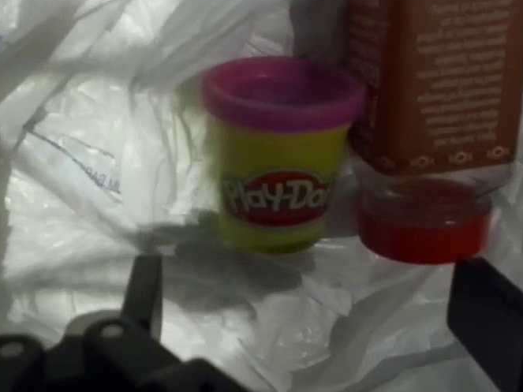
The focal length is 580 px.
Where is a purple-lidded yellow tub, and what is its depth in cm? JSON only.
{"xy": [277, 158], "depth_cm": 17.2}
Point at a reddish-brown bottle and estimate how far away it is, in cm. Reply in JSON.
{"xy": [443, 61], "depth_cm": 16.4}
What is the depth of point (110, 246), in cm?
22.9
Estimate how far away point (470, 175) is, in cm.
18.1
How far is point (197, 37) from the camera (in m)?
0.194
